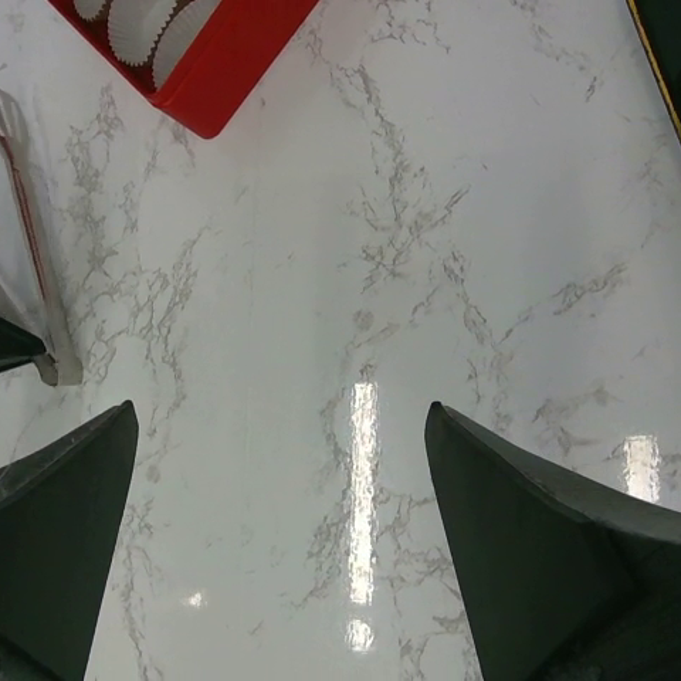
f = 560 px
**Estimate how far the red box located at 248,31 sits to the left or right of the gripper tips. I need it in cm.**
1.9 cm left

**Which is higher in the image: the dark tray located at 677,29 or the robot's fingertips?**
the dark tray located at 677,29

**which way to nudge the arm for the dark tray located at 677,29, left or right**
right

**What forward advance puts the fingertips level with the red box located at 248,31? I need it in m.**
0.300 m

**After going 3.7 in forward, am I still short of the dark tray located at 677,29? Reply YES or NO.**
YES

